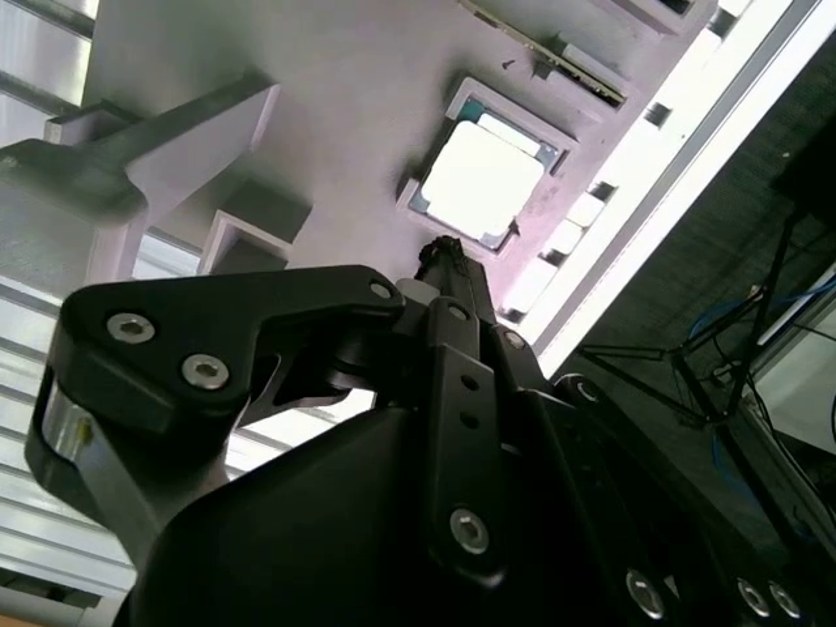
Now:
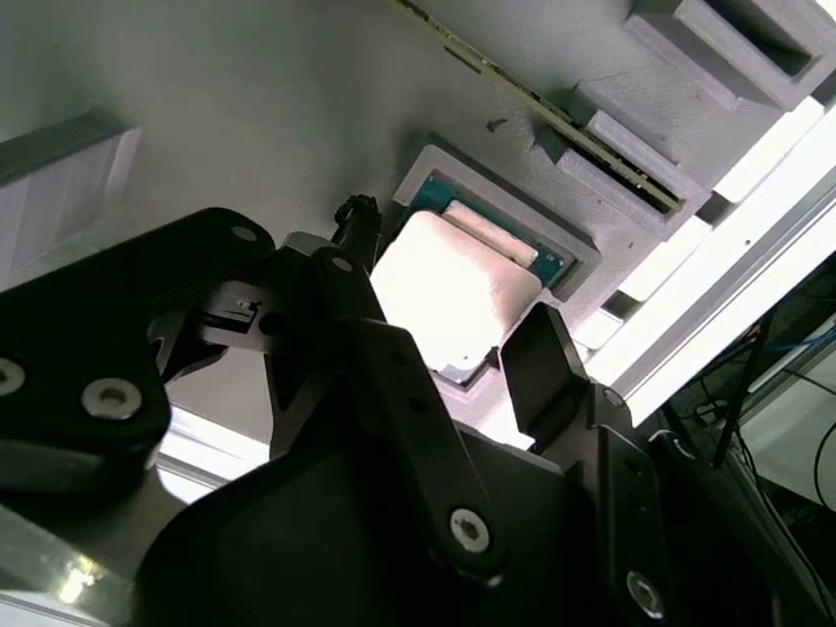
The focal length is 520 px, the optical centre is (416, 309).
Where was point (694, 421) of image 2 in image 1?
[711, 382]
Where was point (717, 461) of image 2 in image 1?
[731, 413]
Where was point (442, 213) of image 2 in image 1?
[476, 122]
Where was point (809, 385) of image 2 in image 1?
[819, 338]
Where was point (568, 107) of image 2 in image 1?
[552, 47]
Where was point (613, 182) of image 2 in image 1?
[582, 91]
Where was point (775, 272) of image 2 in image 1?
[705, 157]
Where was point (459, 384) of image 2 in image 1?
[492, 249]
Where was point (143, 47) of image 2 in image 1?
[286, 30]
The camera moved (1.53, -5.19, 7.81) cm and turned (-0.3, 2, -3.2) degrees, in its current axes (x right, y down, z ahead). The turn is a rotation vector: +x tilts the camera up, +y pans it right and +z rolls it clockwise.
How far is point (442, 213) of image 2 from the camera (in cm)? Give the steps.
In image 1: (476, 122)
Lens distortion: small
Without the rotation = (476, 122) rotated by (0.3, -2, 3.2) degrees = (468, 123)
Shift in y = 123 - 213 = -90 px
Pixels from centre = 123 - 309 = -186 px
Depth = (focal length * move down - pixels from centre * move ahead) / shift = (520 * (-5.19) - (-186) * 7.81) / (-90) = (-2698.8 - (-1452.66)) / (-90) = -1246.14 / (-90) = 13.8 cm
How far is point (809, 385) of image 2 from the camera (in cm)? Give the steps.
In image 1: (819, 338)
Lens distortion: small
Without the rotation = (819, 338) rotated by (0.3, -2, 3.2) degrees = (788, 356)
Shift in y = 356 - 385 = -29 px
Pixels from centre = 356 - 309 = 47 px
Depth = (focal length * move down - pixels from centre * move ahead) / shift = (520 * (-5.19) - 47 * 7.81) / (-29) = (-2698.8 - 367.07) / (-29) = -3065.87 / (-29) = 105.7 cm
